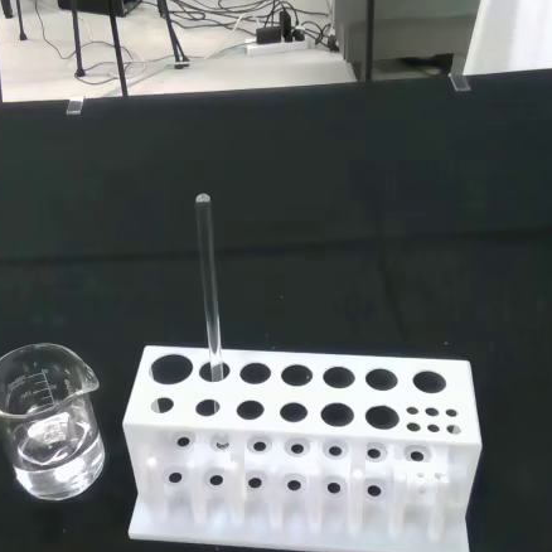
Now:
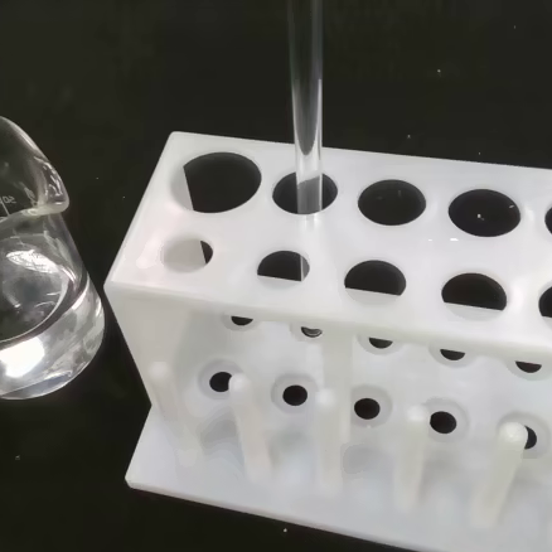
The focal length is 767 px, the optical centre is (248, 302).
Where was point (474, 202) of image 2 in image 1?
[292, 370]
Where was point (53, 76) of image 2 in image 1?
[51, 310]
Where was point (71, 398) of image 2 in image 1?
[87, 498]
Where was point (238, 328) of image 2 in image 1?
[182, 448]
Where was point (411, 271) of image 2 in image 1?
[266, 404]
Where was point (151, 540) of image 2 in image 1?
out of view
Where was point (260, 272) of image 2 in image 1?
[197, 410]
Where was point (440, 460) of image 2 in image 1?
[293, 504]
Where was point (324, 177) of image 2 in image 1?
[223, 363]
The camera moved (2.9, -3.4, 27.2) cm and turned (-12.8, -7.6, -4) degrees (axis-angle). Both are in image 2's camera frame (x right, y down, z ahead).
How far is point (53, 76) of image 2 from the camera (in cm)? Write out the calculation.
Match in image 1: (51, 310)
Lens distortion: small
Without the rotation = (51, 310) rotated by (12.8, 7.6, 4) degrees = (159, 128)
Shift in x = 159 - 53 = 106 px
Pixels from centre = 159 - 248 = -89 px
Depth = (focal length · move right - pixels from centre · move ahead) / shift = (767 · 2.9 - (-89) · 27.2) / 106 = (2224.3 - (-2420.8)) / 106 = 4645.1 / 106 = 43.8 cm
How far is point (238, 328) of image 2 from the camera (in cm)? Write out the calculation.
Match in image 1: (182, 448)
Lens distortion: small
Without the rotation = (182, 448) rotated by (12.8, 7.6, 4) degrees = (281, 273)
Shift in y = 273 - 328 = -55 px
Pixels from centre = 273 - 302 = -29 px
Depth = (focal length · move down - pixels from centre · move ahead) / shift = (767 · (-3.4) - (-29) · 27.2) / (-55) = (-2607.8 - (-788.8)) / (-55) = -1819 / (-55) = 33.1 cm
